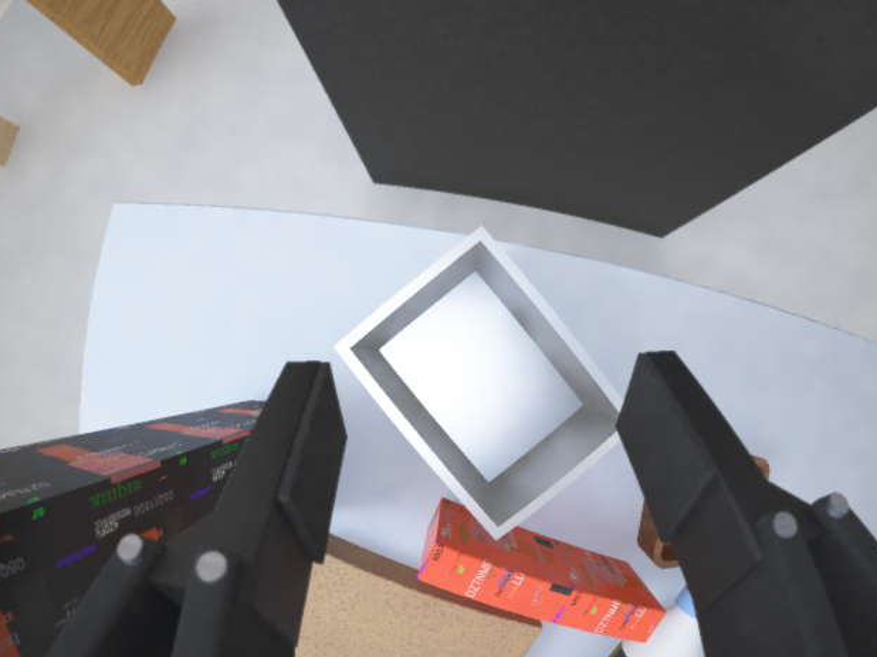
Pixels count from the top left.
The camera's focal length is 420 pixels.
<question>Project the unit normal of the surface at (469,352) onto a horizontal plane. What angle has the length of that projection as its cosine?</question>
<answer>Approximately 90 deg.</answer>
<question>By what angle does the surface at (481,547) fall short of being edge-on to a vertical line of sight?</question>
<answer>Approximately 0 deg.</answer>
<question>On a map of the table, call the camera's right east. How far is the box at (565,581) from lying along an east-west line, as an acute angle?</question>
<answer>Approximately 23 deg.</answer>
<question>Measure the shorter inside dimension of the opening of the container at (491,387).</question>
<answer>Approximately 7 cm.</answer>
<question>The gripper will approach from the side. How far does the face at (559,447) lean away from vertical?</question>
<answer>Approximately 0 deg.</answer>
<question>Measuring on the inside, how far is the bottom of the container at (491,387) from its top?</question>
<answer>Approximately 7 cm.</answer>
